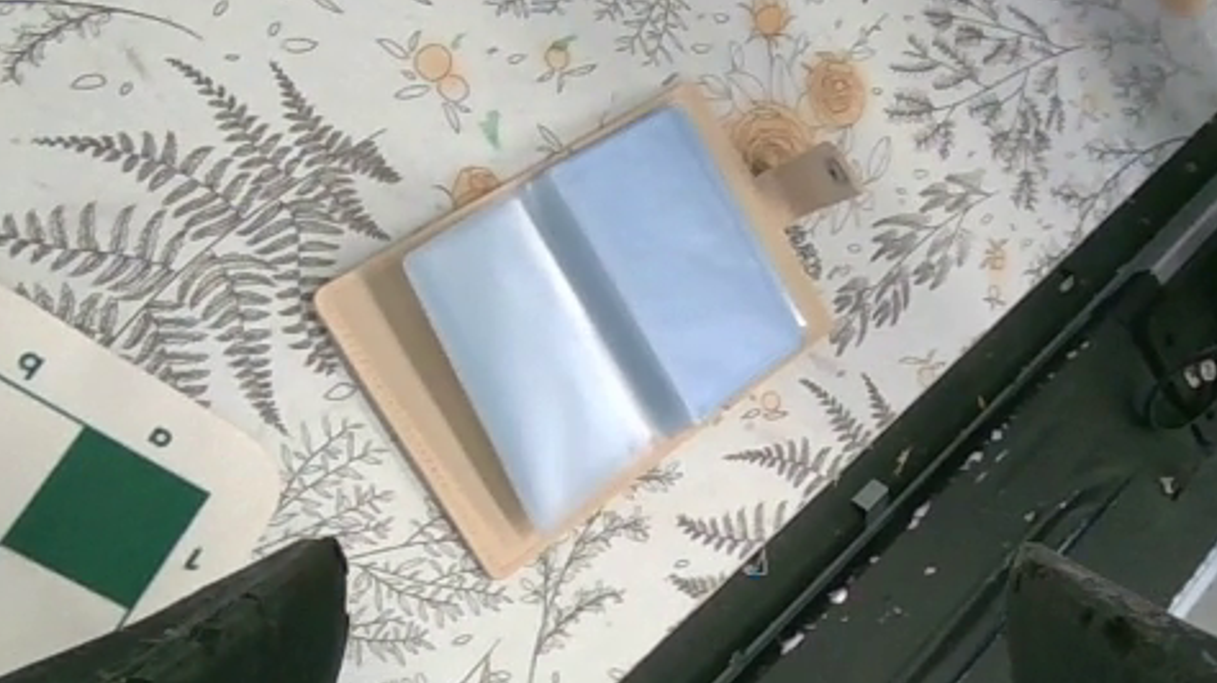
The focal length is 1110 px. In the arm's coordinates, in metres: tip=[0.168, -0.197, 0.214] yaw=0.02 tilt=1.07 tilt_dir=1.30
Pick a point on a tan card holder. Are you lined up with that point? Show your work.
Tan card holder: pixel (371, 314)
Where the gripper would land if it went straight down: (358, 567)
Error right in the image ≈ 0.000 m
Error up in the image ≈ 0.075 m
Image right, in the arm's axes = (cos(yaw), sin(yaw)) = (cos(0.02), sin(0.02)) = (1.000, 0.020)
Image up, in the arm's axes = (-sin(yaw), cos(yaw)) = (-0.020, 1.000)
Move = error right · image right + error up · image up = 0.000 · (1.000, 0.020) + 0.075 · (-0.020, 1.000) = (-0.002, 0.075) m
Goal = tip + move = (0.168, -0.197) + (-0.002, 0.075) = (0.166, -0.122) m
Distance to move = √((-0.002)² + 0.075²) = 0.075 m
Lined up (within 0.02 m)? 0.075 ≥ 0.02, so no
